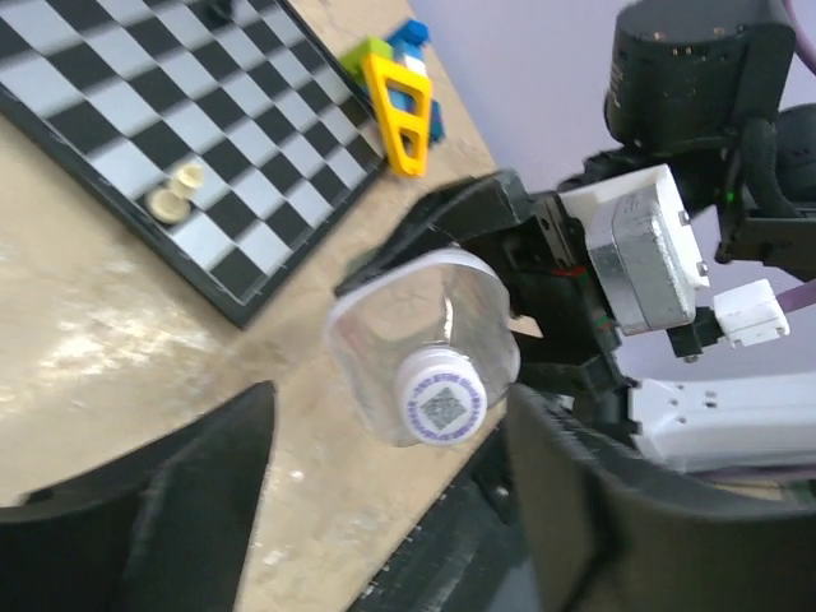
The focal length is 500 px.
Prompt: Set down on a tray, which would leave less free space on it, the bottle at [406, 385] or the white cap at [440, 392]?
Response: The bottle

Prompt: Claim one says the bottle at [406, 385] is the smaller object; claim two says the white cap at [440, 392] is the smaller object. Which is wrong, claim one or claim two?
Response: Claim one

